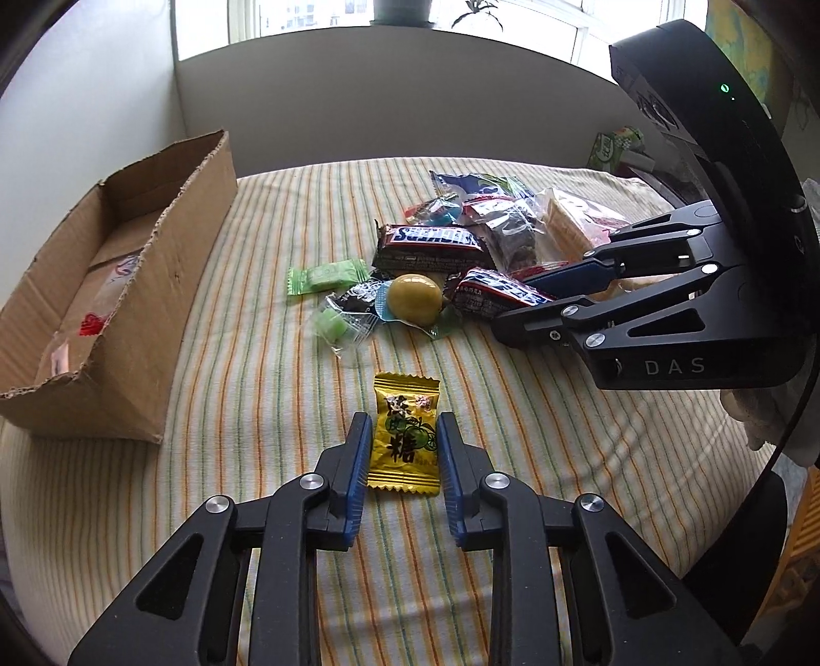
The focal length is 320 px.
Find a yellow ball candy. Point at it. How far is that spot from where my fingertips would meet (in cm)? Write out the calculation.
Where the fingertips would meet: pixel (403, 422), depth ≈ 13.1 cm
Yellow ball candy: pixel (414, 297), depth ≈ 15.0 cm
Forward = object depth - fingertip depth = 15.0 - 13.1 = 1.9 cm
Right of the fingertips ≈ 0.5 cm
Down from the fingertips ≈ -5.5 cm
Distance = √(forward² + right² + down²) = √(1.9² + 0.5² + (-5.5)²) = 5.8 cm
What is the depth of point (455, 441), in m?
0.096
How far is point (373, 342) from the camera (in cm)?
15.1
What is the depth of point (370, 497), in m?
0.107
